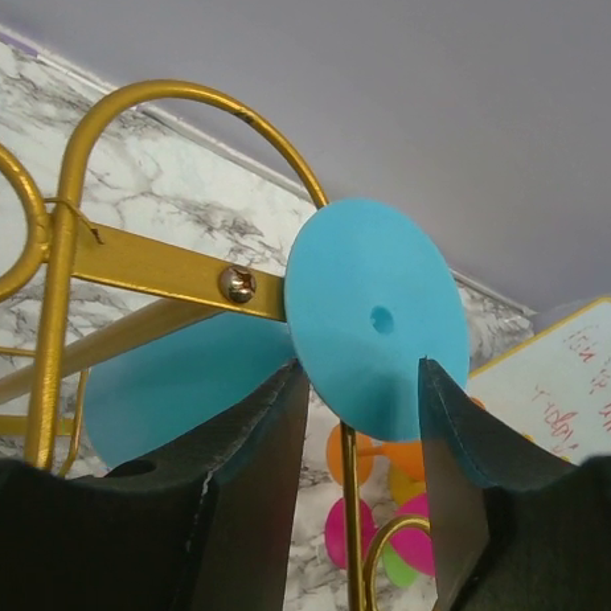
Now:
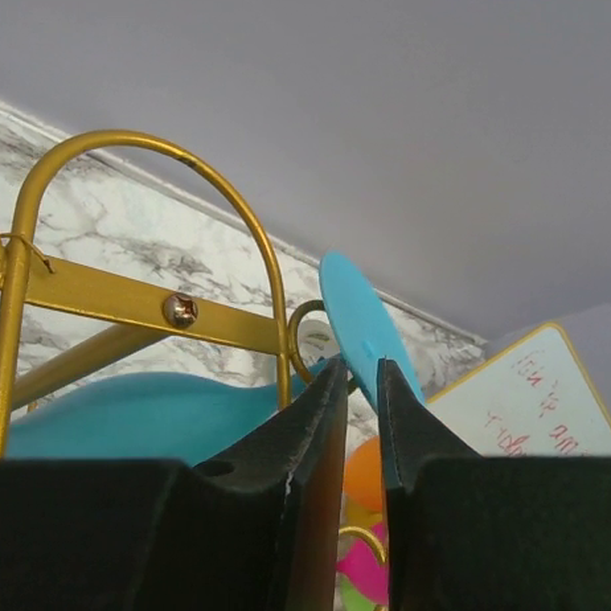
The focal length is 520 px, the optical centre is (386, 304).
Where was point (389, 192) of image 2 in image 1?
[445, 155]
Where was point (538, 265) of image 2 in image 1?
[597, 236]
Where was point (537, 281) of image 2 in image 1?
[594, 252]
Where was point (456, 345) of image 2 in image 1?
[504, 316]
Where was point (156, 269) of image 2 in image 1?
[209, 230]
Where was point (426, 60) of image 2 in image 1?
[495, 12]
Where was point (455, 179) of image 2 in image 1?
[516, 143]
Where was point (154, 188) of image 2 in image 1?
[207, 147]
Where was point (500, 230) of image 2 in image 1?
[560, 199]
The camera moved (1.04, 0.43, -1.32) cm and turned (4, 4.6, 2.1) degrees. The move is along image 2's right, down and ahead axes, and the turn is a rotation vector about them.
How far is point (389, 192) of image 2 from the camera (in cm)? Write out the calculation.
In image 1: (445, 155)
Lens distortion: small
Corrected for the turn = (445, 155) rotated by (-4, -4.6, -2.1) degrees = (398, 193)
Shift in x = 398 - 389 = 9 px, too small to triangulate
Depth ≈ 62.2 cm
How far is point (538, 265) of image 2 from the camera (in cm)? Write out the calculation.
In image 1: (597, 236)
Lens distortion: small
Corrected for the turn = (597, 236) rotated by (-4, -4.6, -2.1) degrees = (547, 267)
Shift in x = 547 - 538 = 9 px, too small to triangulate
Depth ≈ 82.2 cm
